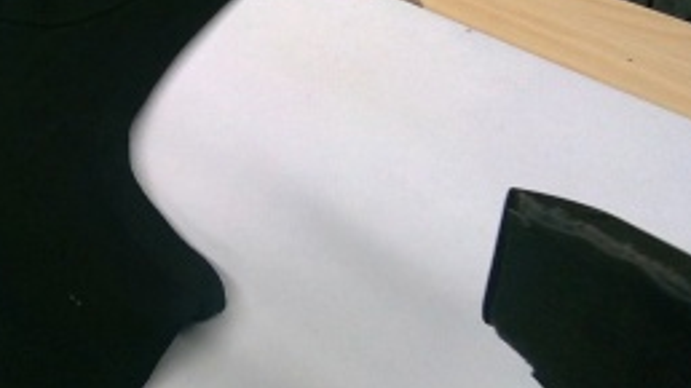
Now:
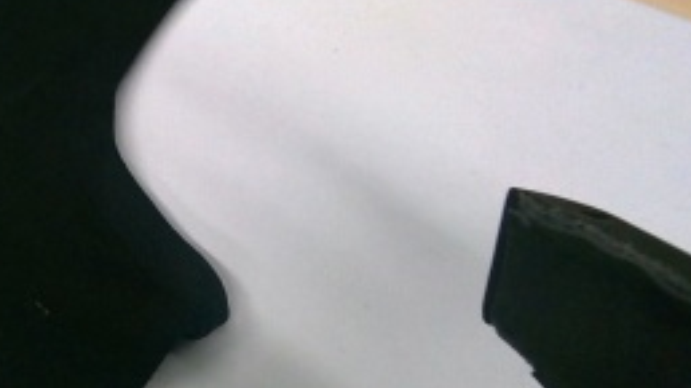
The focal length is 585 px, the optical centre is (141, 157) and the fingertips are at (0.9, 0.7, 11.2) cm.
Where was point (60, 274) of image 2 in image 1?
[87, 273]
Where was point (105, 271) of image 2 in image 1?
[125, 270]
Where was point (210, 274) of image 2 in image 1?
[210, 272]
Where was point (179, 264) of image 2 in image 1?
[184, 263]
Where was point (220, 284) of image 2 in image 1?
[219, 280]
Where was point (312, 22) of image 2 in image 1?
[289, 73]
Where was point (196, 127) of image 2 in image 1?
[197, 157]
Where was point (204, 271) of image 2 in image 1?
[205, 269]
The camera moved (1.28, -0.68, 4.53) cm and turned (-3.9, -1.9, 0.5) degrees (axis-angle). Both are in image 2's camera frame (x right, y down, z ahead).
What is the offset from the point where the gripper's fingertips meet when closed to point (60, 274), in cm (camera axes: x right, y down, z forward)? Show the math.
In image 1: (87, 273)
Lens distortion: small
With the camera's turn undone = (87, 273) rotated by (3.9, 1.9, -0.5) degrees = (108, 232)
Disparity in x = 108 - 60 = 48 px
Pixels from centre = 108 - 141 = -33 px
Depth = (focal length · move right - pixels from centre · move ahead) / disparity = (585 · 1.28 - (-33) · 4.53) / 48 = (748.8 - (-149.49)) / 48 = 898.29 / 48 = 18.7 cm
Right of the camera = (x - centre x) · depth / focal length = (60 - 141) · 18.7 / 585 = -2.6 cm
Down from the camera = (y - centre y) · depth / focal length = (274 - 157) · 18.7 / 585 = 3.7 cm
Offset = (right, down, depth) - fingertips = (-2.6, 3.7, 18.7) - (0.9, 0.7, 11.2) = (-3.5, 3.0, 7.5) cm
Between the fingers? no
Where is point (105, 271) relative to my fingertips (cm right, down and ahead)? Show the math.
In image 1: (125, 270)
Lens distortion: small
With the camera's turn undone = (125, 270) rotated by (3.9, 1.9, -0.5) degrees = (145, 229)
Disparity in y = 229 - 271 = -42 px
Pixels from centre = 229 - 157 = 72 px
Depth = (focal length · move down - pixels from centre · move ahead) / disparity = (585 · (-0.68) - 72 · 4.53) / (-42) = (-397.8 - 326.16) / (-42) = -723.96 / (-42) = 17.2 cm
Right of the camera = (x - centre x) · depth / focal length = (105 - 141) · 17.2 / 585 = -1.1 cm
Down from the camera = (y - centre y) · depth / focal length = (271 - 157) · 17.2 / 585 = 3.4 cm
Offset = (right, down, depth) - fingertips = (-1.1, 3.4, 17.2) - (0.9, 0.7, 11.2) = (-2.0, 2.7, 6.0) cm
Between the fingers? no
